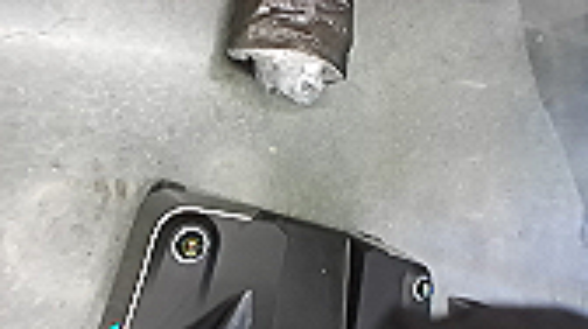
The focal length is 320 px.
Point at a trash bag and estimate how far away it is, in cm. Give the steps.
Position in the image: (292, 29)
Endpoints: (225, 52), (348, 52)
Apparent size = 348 − 225 = 123 px
Physical size ≈ 28.6 cm
Depth = focal length × physical size / apparent size = 320 × 28.6 / 123 = 74.4 cm
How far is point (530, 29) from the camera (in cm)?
153.5
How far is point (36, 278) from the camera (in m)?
0.655
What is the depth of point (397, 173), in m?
1.126
